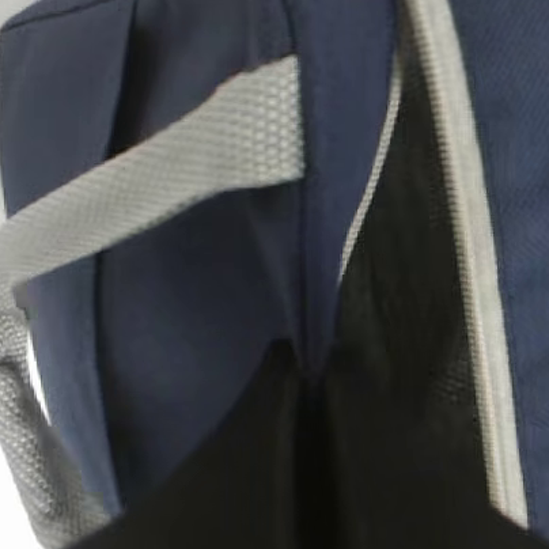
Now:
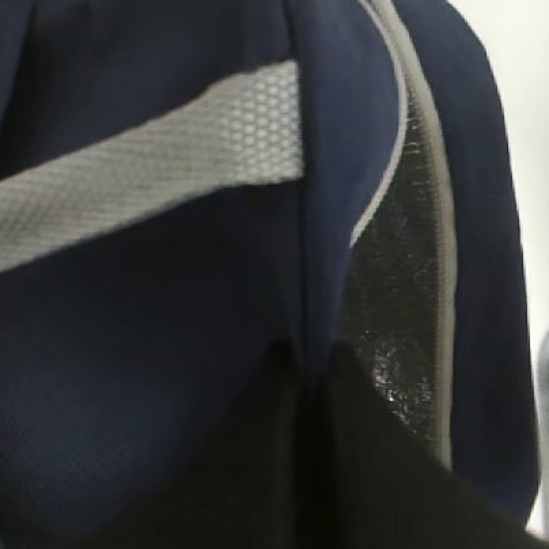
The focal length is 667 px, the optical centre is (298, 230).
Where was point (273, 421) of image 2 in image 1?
on the gripper
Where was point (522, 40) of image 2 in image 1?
out of view
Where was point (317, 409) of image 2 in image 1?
on the gripper
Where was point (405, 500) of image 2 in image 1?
on the gripper
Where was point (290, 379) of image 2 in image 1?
on the gripper
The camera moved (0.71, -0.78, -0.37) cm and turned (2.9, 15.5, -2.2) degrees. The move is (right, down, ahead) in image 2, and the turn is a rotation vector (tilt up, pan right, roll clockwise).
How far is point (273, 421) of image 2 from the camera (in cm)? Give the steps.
In image 1: it moves with the camera, so can't triangulate
Depth ≈ 8.8 cm
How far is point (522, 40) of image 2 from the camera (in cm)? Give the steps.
In image 1: out of view, so can't triangulate
Depth ≈ 50.5 cm
